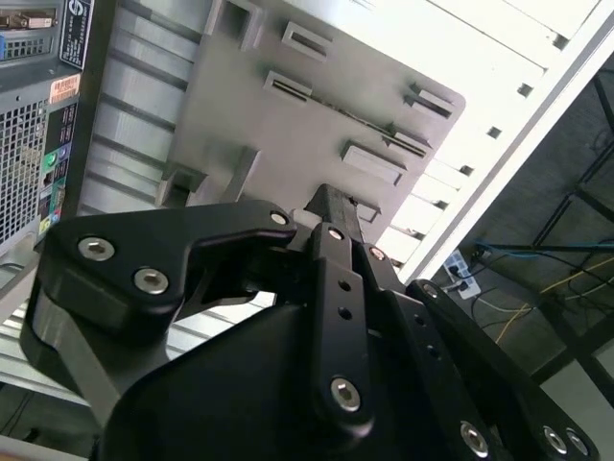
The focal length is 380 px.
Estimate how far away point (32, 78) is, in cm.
25.1
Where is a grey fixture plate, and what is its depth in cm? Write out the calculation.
Location: (231, 114)
Opposite edges: (192, 73), (412, 186)
Apparent size = √((412 − 192)² + (186 − 73)²) = 247 px
True size ≈ 21.5 cm
Depth = focal length × true size ÷ apparent size = 380 × 21.5 ÷ 247 = 33.1 cm
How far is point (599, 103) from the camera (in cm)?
108.4
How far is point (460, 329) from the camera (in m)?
0.105
